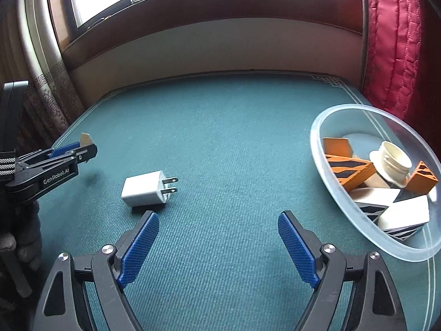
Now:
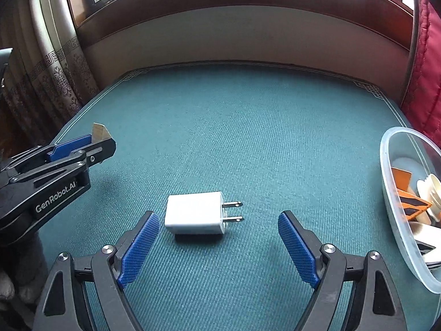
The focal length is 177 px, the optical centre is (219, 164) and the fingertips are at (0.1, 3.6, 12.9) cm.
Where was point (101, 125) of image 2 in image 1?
[86, 134]
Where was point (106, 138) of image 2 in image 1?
[90, 144]
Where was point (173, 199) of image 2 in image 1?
[128, 180]
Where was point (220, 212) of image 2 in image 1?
[160, 185]
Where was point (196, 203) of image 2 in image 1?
[143, 180]
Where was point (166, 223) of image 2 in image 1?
[122, 196]
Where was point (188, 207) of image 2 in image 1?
[137, 183]
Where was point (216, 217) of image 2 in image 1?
[154, 188]
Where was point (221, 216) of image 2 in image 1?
[160, 188]
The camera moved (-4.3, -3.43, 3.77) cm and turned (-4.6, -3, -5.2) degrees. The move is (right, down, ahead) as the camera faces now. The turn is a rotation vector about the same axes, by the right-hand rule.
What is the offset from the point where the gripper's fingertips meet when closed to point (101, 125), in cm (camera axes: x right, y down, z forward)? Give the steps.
Same point in image 1: (86, 134)
Lens distortion: too large to triangulate
Depth ≈ 14.4 cm
Right of the camera ≈ -11.8 cm
Down from the camera ≈ -3.9 cm
Offset = (right, down, depth) − fingertips = (-11.8, -3.9, 14.4) − (0.1, 3.6, 12.9) = (-11.9, -7.5, 1.5) cm
Between the fingers? no
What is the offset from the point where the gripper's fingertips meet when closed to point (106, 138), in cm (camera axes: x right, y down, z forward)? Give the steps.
Same point in image 1: (90, 144)
Lens distortion: too large to triangulate
Depth ≈ 14.6 cm
Right of the camera ≈ -11.1 cm
Down from the camera ≈ -2.5 cm
Offset = (right, down, depth) − fingertips = (-11.1, -2.5, 14.6) − (0.1, 3.6, 12.9) = (-11.2, -6.1, 1.7) cm
Between the fingers? no
